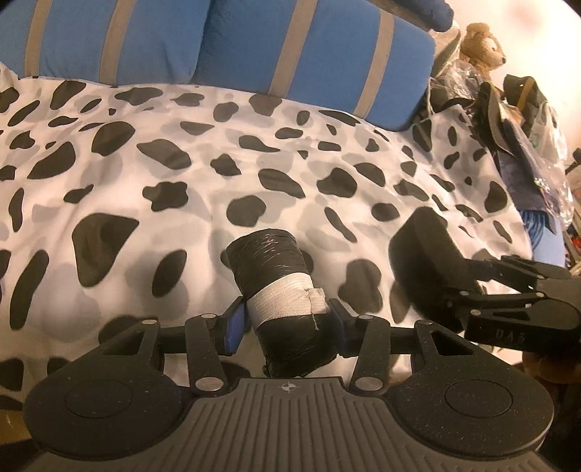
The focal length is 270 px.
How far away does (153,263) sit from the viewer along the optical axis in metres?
0.248

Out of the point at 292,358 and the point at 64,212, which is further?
the point at 64,212

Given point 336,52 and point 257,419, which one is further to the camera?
point 336,52

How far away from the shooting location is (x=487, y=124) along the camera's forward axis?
55.6 centimetres

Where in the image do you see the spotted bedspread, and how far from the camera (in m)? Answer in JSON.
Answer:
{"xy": [145, 153], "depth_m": 0.331}

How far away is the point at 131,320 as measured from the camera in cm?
21.0

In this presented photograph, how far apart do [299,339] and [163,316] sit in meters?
0.157

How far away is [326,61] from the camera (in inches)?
20.32

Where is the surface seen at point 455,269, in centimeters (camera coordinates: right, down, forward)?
(13.4, 2.2, 18.7)

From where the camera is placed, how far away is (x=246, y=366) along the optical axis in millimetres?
237

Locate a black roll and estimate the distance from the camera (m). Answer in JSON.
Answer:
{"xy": [280, 276], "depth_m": 0.139}

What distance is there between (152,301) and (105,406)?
0.202m

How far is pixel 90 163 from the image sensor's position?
0.299 meters

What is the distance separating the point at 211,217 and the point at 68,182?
0.709 ft

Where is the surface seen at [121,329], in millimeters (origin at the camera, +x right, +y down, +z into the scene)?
(-152, 79, 203)

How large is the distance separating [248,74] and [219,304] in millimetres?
504

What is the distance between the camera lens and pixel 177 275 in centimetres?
25.0

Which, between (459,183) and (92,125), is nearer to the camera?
(92,125)

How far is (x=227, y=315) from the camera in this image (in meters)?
0.115
